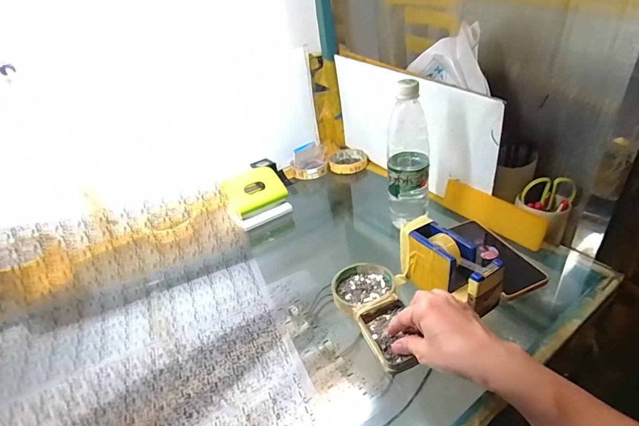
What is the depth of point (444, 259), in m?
0.447
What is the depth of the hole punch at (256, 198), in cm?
67.2
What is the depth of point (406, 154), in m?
0.539
